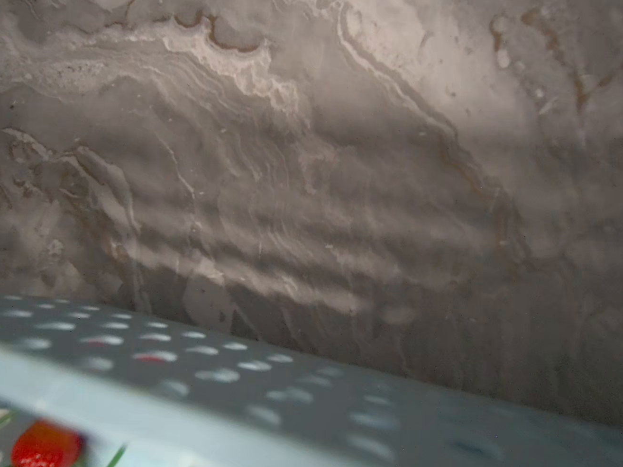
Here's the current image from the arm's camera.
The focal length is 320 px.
Q: Lateral shift needed to align the end effector with the red berry at pixel (48, 445) (cm)?
A: 10.3 centimetres left
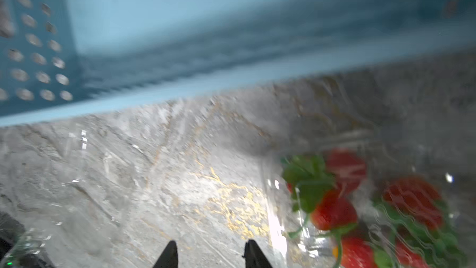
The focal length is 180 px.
Q: Lateral shift needed to align the end effector with the blue basket at pixel (122, 50) (cm)?
A: 9.1 centimetres left
